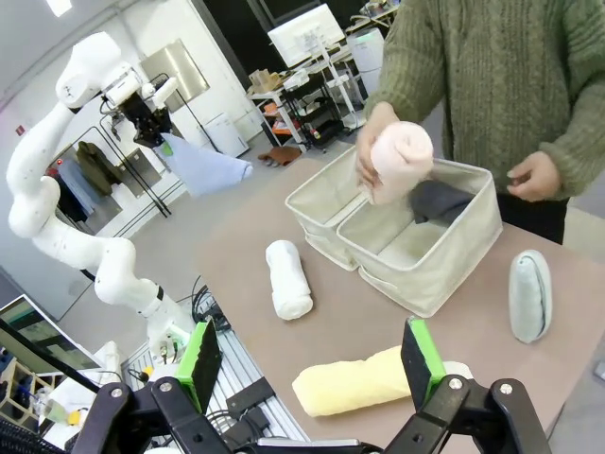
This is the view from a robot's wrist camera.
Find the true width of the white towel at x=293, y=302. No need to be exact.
Around 3 inches across.

